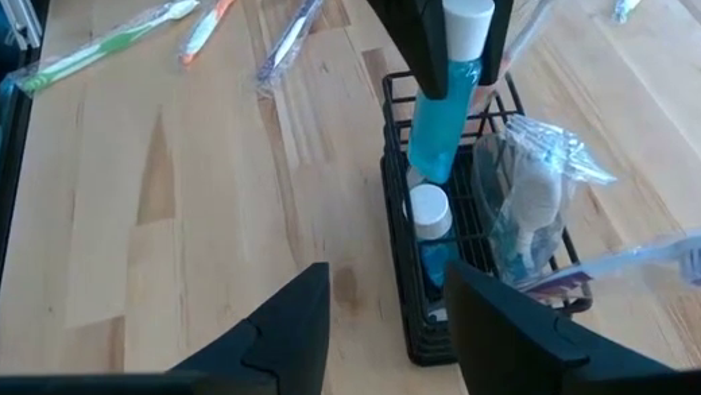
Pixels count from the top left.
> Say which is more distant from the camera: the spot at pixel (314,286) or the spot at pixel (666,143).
spot at pixel (666,143)
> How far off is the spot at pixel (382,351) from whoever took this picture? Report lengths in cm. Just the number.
27.8
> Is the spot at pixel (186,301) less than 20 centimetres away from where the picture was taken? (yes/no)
no
